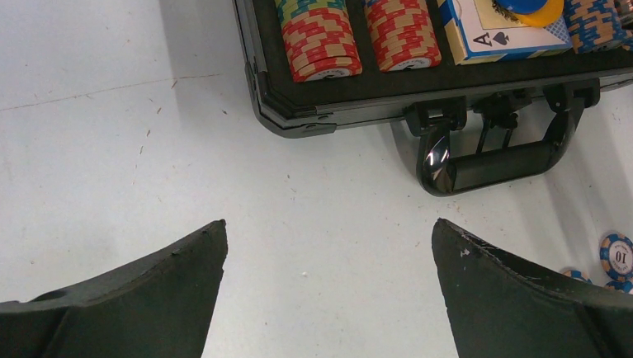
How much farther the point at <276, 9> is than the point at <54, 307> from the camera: 5 inches.
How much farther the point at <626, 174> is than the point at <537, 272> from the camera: 9 inches.
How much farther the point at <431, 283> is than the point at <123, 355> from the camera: 7 inches.
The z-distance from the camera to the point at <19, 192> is 8 inches.
